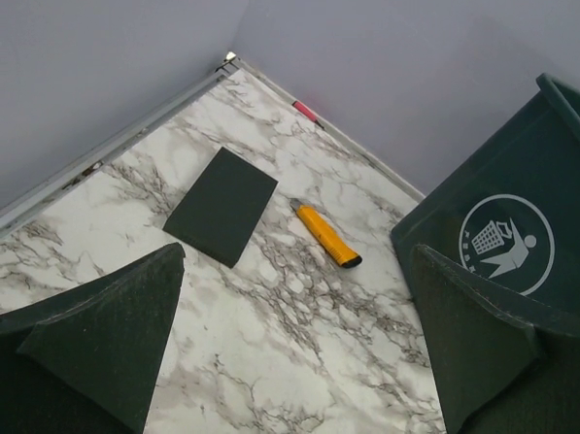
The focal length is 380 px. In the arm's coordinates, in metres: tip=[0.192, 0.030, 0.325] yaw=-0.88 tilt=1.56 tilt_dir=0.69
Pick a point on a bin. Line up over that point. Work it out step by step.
Bin: at (528, 213)
Where the gripper would land: (144, 405)
Error right in the image ~ 0.345 m
Error up in the image ~ 0.202 m
Image right, in the arm's axes = (cos(yaw), sin(yaw)) = (cos(-0.88), sin(-0.88)) = (0.637, -0.771)
Image up, in the arm's axes = (-sin(yaw), cos(yaw)) = (0.771, 0.637)
Move = error right * image right + error up * image up = 0.345 * (0.637, -0.771) + 0.202 * (0.771, 0.637) = (0.376, -0.137) m
Target = tip + move = (0.192, 0.030) + (0.376, -0.137) = (0.568, -0.107) m
Distance to move = sqrt(0.376**2 + (-0.137)**2) = 0.400 m
Already lined up (within 0.02 m)? 0.400 >= 0.02, so no
